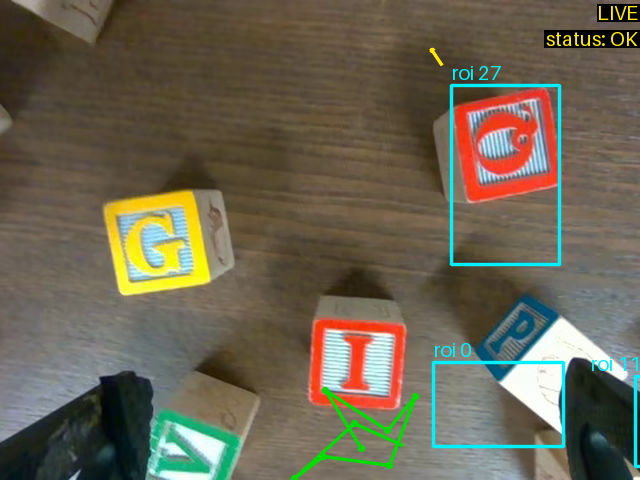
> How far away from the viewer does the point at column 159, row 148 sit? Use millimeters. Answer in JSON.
{"estimate_mm": 170}
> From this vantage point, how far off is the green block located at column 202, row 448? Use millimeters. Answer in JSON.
{"estimate_mm": 149}
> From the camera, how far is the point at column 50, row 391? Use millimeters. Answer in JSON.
{"estimate_mm": 185}
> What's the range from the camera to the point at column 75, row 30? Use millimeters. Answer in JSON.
{"estimate_mm": 165}
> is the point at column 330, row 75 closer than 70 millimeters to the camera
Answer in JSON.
{"estimate": false}
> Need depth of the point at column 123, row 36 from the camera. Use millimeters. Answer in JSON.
{"estimate_mm": 167}
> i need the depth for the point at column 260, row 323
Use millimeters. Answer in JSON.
{"estimate_mm": 174}
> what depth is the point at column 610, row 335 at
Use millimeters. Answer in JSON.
{"estimate_mm": 164}
